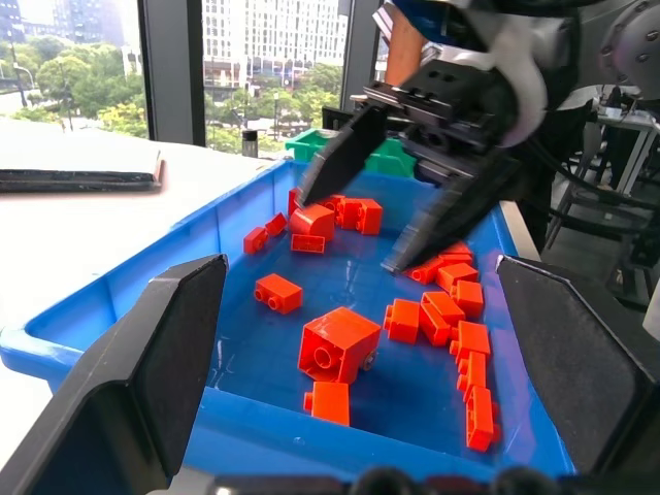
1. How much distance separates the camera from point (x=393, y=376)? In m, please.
0.246
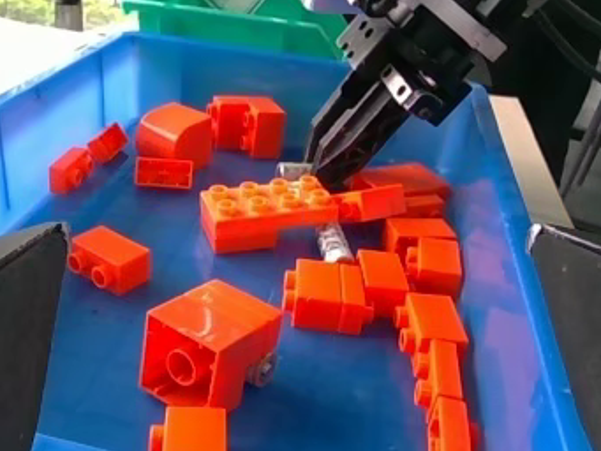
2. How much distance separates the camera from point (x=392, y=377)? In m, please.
0.262
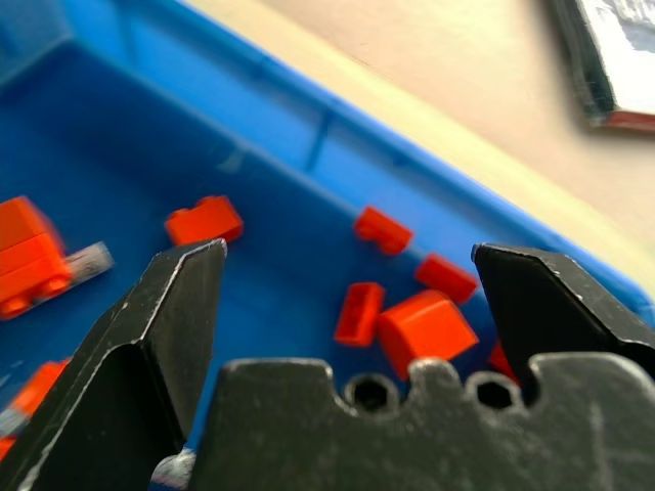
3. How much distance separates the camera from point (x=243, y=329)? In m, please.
0.182
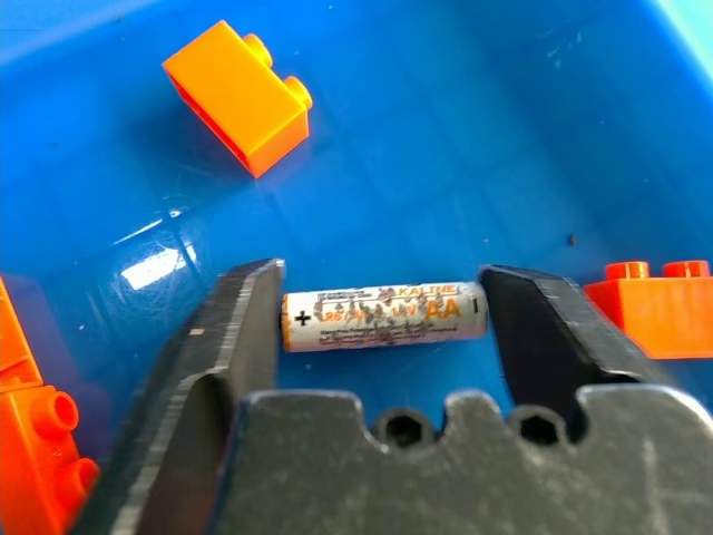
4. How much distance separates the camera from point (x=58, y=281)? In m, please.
0.115
